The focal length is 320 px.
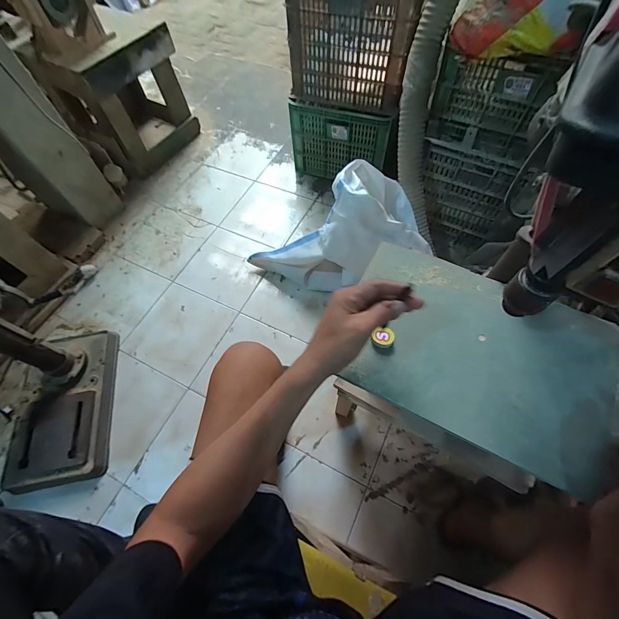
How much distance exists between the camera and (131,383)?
3.270 ft

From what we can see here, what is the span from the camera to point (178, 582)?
272 mm

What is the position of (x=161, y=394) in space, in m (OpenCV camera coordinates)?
(-0.462, 0.267, 0.983)

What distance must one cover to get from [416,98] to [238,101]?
3.932ft

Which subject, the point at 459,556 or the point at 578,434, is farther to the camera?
the point at 459,556

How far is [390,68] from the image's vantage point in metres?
0.97

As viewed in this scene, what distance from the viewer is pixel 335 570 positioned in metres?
0.48

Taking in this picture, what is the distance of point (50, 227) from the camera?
115.0cm

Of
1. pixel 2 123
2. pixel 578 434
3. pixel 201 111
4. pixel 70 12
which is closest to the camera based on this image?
pixel 578 434

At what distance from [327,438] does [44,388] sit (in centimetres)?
86.4

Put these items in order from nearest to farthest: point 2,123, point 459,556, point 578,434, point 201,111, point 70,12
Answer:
point 578,434
point 459,556
point 2,123
point 70,12
point 201,111

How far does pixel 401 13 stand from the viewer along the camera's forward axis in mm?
847

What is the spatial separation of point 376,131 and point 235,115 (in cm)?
85.4

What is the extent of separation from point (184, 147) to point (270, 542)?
162.6 cm

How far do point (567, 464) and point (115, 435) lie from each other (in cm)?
103.9

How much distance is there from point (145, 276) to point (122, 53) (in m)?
0.77

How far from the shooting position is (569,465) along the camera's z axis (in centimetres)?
36.1

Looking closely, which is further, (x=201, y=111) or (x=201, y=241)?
(x=201, y=111)

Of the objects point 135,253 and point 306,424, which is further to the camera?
point 135,253

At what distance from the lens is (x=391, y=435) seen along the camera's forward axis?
893 millimetres

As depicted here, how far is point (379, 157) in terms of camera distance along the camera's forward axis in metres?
1.19

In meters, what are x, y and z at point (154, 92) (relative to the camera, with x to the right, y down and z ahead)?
(-0.805, -1.125, 1.641)

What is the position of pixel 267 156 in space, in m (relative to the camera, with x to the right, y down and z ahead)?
(-0.193, -0.702, 1.458)
